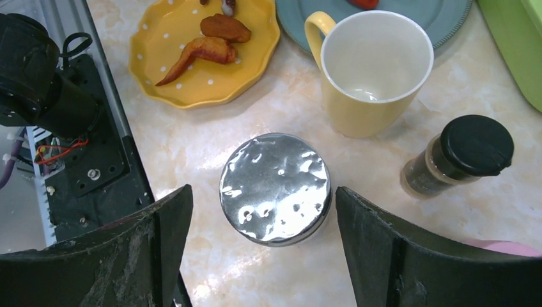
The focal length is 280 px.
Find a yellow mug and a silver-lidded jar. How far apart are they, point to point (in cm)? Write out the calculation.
Yellow mug: at (373, 54), depth ≈ 24.8 cm
Silver-lidded jar: at (275, 182), depth ≈ 13.7 cm
Offset in the image plane ≈ 13.8 cm
Depth offset = 24.8 − 13.7 = 11.1 cm
Distance = √(offset in the image plane² + depth offset²) = √(13.8² + 11.1²) = 17.7 cm
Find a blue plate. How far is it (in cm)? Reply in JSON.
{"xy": [439, 15], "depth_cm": 30.4}
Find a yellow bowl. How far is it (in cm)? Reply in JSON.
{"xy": [213, 82], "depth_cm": 33.2}
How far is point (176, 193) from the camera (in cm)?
12.9
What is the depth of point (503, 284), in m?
0.048
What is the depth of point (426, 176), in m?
0.216
